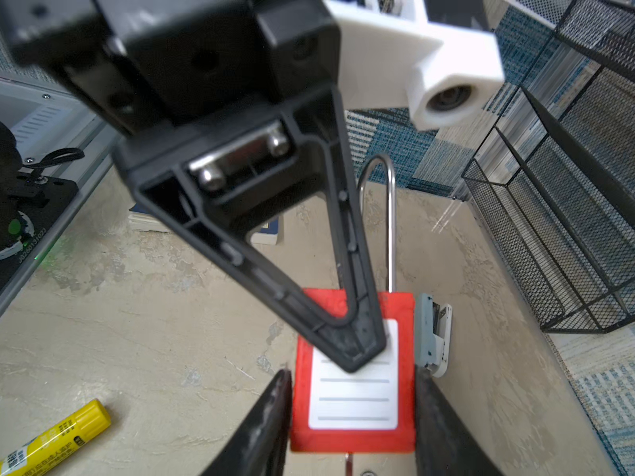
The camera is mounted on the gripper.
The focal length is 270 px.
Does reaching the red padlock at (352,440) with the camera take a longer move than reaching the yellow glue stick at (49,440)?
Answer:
No.
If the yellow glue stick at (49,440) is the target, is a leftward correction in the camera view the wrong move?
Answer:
No.
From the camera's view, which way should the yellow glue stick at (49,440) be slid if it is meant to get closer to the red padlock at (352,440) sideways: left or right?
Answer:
Right.
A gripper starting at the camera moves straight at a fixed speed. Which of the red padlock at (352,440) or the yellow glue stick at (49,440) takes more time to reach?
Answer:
The yellow glue stick.
